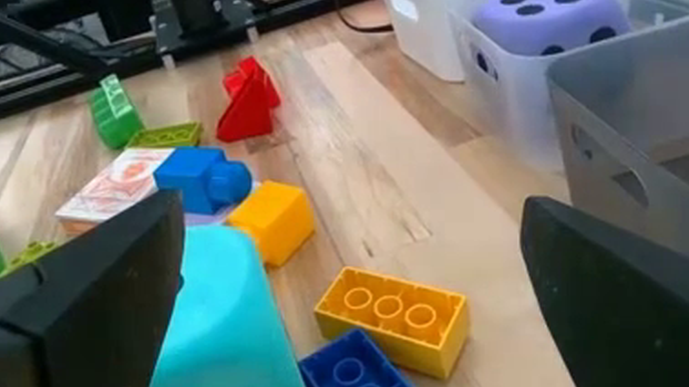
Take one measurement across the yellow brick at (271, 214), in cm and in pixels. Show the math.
Physical span ≈ 4.1 cm
Endpoints: (252, 195), (301, 244)
Span in pixels = √((301 − 252)² + (244 − 195)²) = 69 px
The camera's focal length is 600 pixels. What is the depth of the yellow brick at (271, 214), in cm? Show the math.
Distance from the camera = focal length × physical span ÷ span in pixels = 600 × 4.1 ÷ 69 = 35.7 cm
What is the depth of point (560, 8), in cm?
36.7
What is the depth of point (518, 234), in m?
0.33
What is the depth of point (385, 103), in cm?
50.0
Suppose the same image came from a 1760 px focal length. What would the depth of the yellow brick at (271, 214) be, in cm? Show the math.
Distance from the camera = focal length × physical span ÷ span in pixels = 1760 × 4.1 ÷ 69 = 104.6 cm
